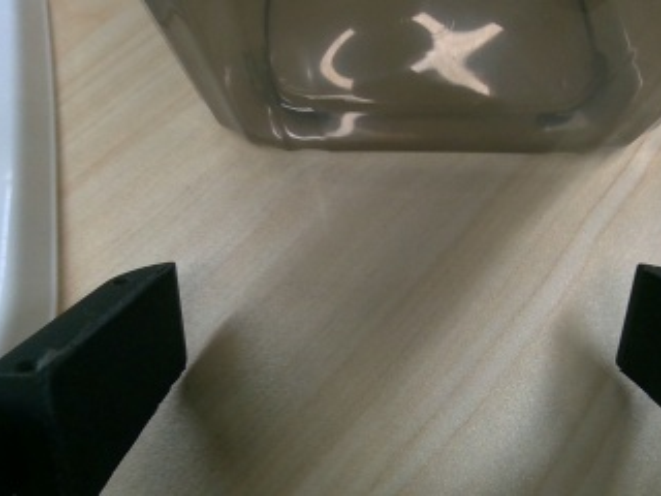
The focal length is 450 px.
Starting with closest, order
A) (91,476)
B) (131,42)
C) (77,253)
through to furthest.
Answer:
1. (91,476)
2. (77,253)
3. (131,42)

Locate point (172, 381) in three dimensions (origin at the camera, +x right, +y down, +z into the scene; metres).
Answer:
(-0.032, 0.027, 0.092)

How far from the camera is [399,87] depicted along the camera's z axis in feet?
0.375

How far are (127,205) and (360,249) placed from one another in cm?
6.2

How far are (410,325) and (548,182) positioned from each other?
5.4 cm

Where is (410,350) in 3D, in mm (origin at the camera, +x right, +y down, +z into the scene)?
(18, 23, 100)

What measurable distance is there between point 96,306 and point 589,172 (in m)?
0.119

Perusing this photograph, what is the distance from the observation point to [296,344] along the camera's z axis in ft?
0.336

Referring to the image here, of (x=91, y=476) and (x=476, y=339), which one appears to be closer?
(x=91, y=476)

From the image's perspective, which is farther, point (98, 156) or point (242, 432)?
point (98, 156)

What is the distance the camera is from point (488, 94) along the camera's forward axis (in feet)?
0.370

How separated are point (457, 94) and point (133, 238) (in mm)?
90

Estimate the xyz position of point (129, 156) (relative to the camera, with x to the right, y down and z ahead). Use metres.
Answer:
(-0.055, -0.025, 0.127)

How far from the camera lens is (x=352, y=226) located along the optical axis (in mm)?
114

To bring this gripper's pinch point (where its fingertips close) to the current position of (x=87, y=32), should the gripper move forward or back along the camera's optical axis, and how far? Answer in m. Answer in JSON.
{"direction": "forward", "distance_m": 0.036}

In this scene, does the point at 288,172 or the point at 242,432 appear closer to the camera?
the point at 242,432

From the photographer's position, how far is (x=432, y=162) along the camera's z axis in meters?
0.120

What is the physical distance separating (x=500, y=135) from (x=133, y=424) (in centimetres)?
10.9

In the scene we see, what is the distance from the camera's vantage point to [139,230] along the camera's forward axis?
4.60 inches

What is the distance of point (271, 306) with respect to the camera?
10.6 centimetres

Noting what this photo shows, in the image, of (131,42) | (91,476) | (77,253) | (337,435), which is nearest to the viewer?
(91,476)

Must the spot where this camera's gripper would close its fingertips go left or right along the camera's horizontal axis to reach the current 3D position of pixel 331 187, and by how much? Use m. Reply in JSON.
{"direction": "left", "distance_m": 0.018}

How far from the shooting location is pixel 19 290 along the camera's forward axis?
99 mm

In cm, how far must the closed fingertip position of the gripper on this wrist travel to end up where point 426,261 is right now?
0.7

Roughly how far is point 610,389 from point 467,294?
0.037m

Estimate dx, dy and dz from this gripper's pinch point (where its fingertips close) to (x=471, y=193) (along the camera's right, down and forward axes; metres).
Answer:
(0.019, -0.021, 0.004)

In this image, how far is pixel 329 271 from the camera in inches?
4.29
